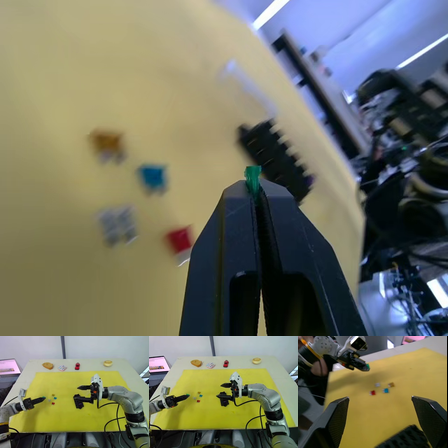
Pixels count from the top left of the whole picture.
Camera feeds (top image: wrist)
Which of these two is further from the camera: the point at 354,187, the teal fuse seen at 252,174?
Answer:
The point at 354,187.
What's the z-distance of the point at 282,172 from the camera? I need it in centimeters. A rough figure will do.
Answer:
28 cm.
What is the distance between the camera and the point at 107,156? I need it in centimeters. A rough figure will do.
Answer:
16 cm.
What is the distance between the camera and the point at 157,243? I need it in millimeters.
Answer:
154 mm.
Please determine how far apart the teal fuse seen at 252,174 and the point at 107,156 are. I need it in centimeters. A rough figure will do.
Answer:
11 cm.
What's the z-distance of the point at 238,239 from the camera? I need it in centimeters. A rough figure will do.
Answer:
6 cm.
